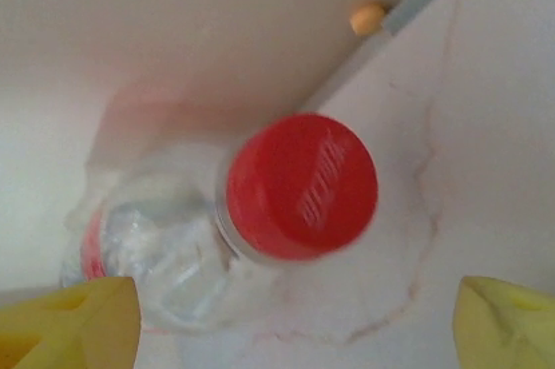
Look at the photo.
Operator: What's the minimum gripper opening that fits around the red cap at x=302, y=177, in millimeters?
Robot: I'd say 30 millimeters.
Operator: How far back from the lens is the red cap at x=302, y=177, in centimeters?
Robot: Its depth is about 10.0 centimeters.
